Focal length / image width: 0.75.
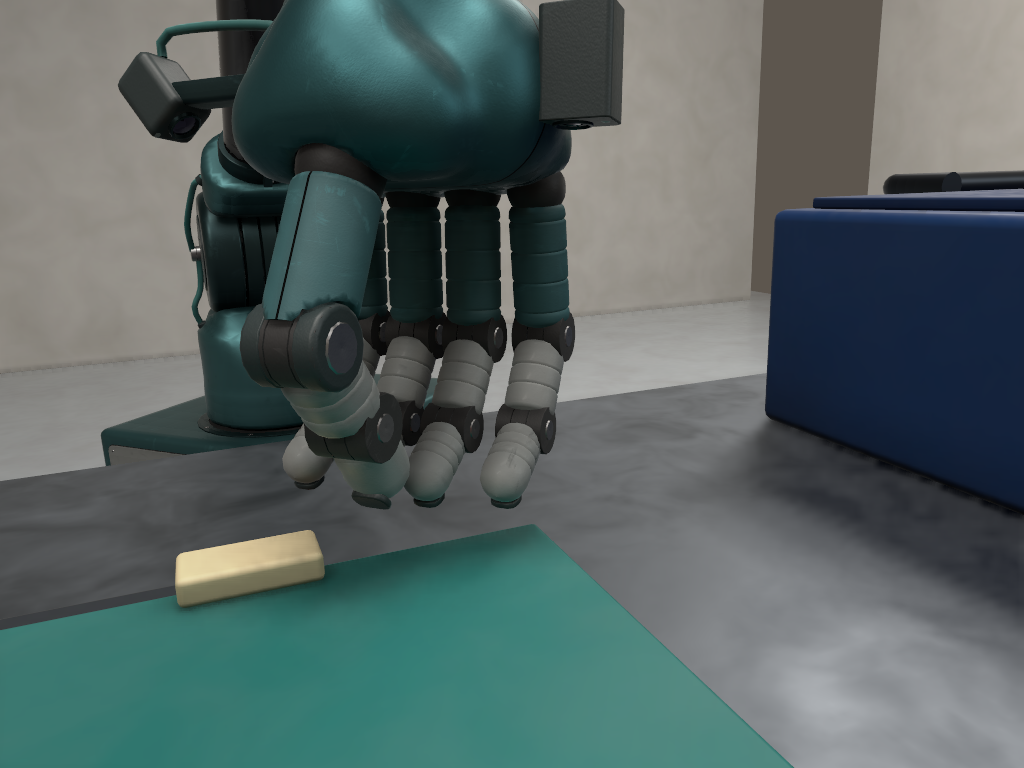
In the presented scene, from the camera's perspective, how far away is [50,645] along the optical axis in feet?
0.650

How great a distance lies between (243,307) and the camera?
0.797m

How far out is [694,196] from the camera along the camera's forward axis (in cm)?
657.6

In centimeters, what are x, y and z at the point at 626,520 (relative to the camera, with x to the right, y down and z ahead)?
(6.4, 7.6, 43.1)

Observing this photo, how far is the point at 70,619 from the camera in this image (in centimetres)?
21.0

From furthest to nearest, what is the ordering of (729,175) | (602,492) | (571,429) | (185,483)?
(729,175) > (571,429) > (185,483) > (602,492)

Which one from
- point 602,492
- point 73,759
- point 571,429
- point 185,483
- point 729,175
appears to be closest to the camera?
point 73,759

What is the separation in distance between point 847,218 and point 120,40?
5427 mm

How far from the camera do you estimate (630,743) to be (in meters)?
0.157

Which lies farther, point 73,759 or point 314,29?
point 314,29

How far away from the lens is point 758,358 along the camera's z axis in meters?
4.695

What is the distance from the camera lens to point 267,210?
75.8 centimetres

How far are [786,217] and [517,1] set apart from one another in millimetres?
394

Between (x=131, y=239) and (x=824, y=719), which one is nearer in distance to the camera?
(x=824, y=719)

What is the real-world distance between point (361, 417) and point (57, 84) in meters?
5.580

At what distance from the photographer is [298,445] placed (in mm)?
258

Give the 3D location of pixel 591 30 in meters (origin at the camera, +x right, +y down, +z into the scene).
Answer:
(0.021, -0.093, 0.204)

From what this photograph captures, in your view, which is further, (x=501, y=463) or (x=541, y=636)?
(x=501, y=463)

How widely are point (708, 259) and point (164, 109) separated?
682.8 centimetres

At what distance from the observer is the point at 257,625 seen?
8.05 inches

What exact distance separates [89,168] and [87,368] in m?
1.265

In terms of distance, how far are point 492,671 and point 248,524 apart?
0.298m

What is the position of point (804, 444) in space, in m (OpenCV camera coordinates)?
(0.206, 0.043, 0.545)
